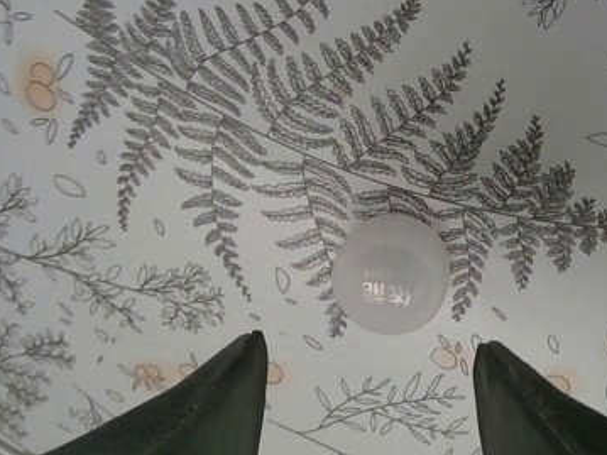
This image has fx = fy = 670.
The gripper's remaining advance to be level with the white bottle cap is 4.0 centimetres.
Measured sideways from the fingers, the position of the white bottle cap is 0.6 centimetres right.
